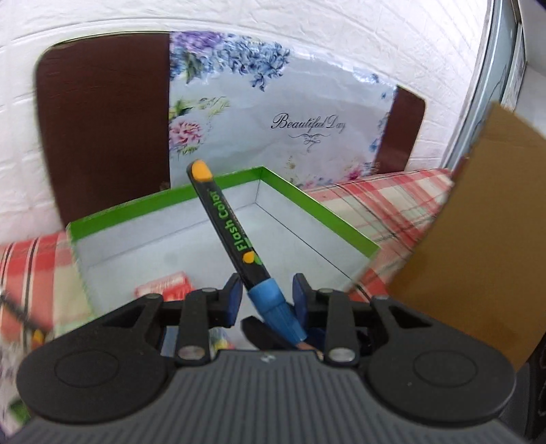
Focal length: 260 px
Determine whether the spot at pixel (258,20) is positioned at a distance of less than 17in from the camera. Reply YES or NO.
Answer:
YES.
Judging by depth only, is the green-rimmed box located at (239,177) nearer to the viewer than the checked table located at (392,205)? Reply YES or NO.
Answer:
YES.
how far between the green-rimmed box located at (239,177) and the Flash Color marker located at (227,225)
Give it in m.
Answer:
0.218m.
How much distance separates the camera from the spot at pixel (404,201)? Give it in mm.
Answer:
516mm.
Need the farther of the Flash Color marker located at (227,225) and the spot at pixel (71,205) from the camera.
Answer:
The spot at pixel (71,205).
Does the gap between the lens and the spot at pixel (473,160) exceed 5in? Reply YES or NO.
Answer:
YES.
